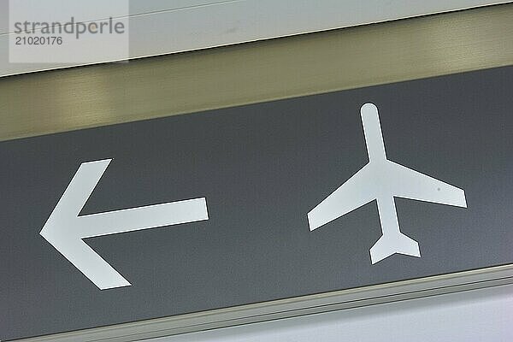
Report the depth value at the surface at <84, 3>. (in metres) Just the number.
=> 1.36
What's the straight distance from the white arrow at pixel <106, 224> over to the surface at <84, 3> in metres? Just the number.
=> 0.33
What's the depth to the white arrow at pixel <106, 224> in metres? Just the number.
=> 1.37
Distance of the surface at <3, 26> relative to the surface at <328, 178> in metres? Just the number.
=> 0.54
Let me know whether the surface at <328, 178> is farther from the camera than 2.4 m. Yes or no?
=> No
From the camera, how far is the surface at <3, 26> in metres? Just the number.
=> 1.37
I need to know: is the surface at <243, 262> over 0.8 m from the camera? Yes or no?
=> Yes
